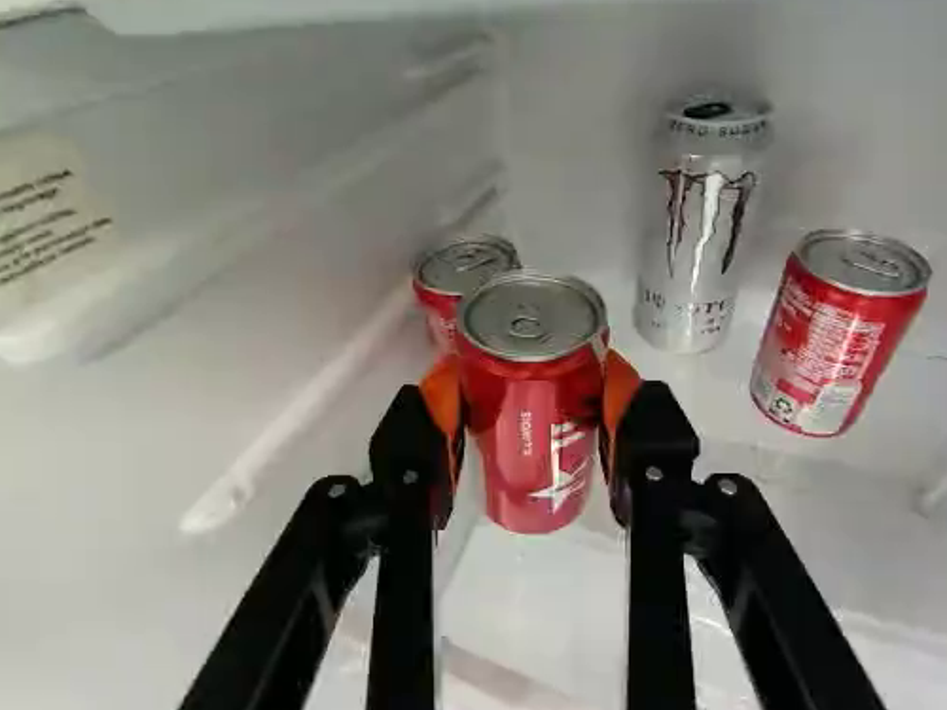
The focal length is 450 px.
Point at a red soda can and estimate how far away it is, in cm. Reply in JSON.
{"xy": [533, 428], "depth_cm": 14.0}
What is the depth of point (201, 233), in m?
0.146
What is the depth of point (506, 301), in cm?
15.0
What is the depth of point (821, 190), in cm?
27.7
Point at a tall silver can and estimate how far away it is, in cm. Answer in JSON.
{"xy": [697, 224], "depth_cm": 24.6}
